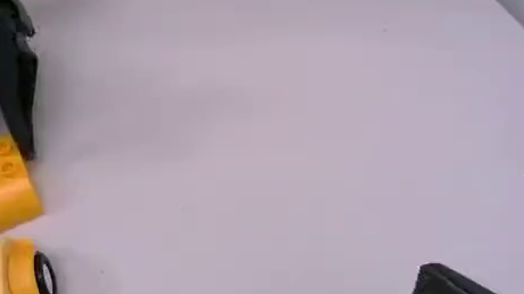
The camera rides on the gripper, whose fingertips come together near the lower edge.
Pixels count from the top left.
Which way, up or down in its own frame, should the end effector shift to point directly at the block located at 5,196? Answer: down
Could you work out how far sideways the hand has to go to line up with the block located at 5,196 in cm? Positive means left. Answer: +11.0
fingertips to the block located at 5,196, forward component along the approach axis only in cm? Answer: 13.6
